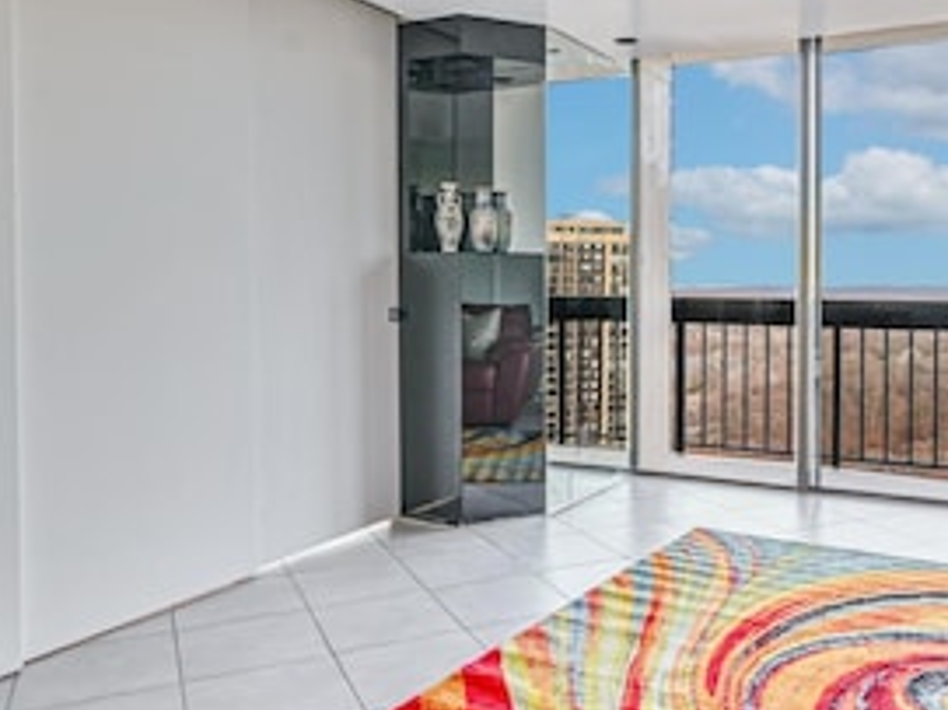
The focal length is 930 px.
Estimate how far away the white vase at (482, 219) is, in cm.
438.3
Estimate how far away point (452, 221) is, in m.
4.355
